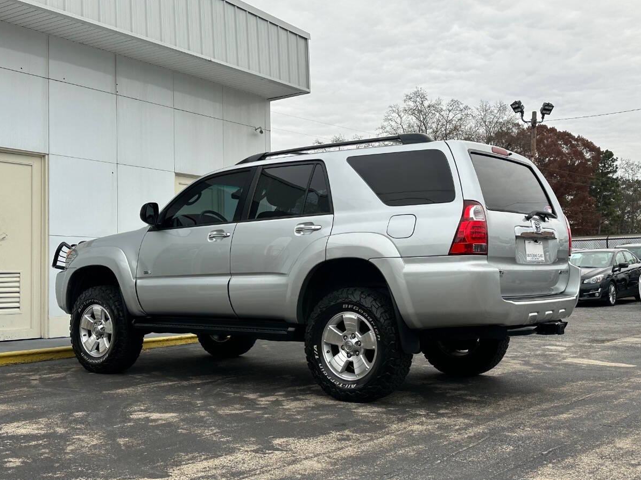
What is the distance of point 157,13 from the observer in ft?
36.5

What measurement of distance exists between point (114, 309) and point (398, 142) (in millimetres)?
3503

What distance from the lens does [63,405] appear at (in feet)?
19.9

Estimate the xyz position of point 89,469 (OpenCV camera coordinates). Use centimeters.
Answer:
(-132, 131, 417)

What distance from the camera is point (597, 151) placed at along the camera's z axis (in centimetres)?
6937

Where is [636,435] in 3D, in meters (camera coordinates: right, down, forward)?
(2.08, 1.28, 4.78)

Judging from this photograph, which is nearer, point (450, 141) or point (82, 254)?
point (450, 141)

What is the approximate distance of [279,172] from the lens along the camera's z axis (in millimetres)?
6778

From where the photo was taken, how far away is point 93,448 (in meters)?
4.63

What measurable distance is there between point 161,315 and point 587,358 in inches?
197

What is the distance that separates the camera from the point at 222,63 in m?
12.1

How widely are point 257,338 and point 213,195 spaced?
63.3 inches

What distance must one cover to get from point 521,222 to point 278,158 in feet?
7.77

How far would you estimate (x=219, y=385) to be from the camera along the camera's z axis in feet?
23.0

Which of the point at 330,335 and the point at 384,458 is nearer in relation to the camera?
the point at 384,458

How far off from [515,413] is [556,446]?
102 cm

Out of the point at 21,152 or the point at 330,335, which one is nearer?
the point at 330,335

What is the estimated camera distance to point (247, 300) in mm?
6565

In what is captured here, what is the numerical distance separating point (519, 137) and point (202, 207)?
52949mm

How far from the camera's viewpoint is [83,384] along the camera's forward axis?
7.18 m

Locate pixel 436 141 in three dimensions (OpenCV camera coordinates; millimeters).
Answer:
(955, -813, 5999)

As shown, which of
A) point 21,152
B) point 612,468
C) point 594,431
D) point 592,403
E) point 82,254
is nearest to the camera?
point 612,468

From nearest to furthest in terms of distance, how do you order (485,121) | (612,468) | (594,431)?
1. (612,468)
2. (594,431)
3. (485,121)
